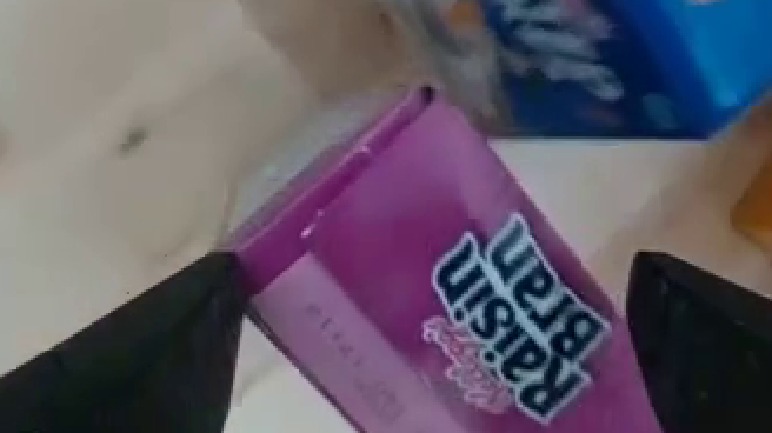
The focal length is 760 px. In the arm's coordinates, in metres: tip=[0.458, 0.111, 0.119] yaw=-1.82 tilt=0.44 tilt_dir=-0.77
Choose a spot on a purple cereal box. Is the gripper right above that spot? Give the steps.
Purple cereal box: pixel (455, 325)
Spot straight below the gripper: (437, 285)
Gap right in the picture ≈ 0.002 m
Gap up in the picture ≈ -0.006 m
Picture right, in the arm's axes = (cos(yaw), sin(yaw)) = (cos(-1.82), sin(-1.82)) = (-0.247, -0.969)
Picture up, in the arm's axes = (-sin(yaw), cos(yaw)) = (0.969, -0.247)
Move = gap right * picture right + gap up * picture up = 0.002 * (-0.247, -0.969) + (-0.006) * (0.969, -0.247) = (-0.006, 0.000) m
New position = tip + move = (0.458, 0.111) + (-0.006, 0.000) = (0.452, 0.111) m
Length of the move = sqrt((-0.006)^2 + 0.000^2) = 0.006 m
Lined up (within 0.02 m)? 0.006 < 0.02, so yes
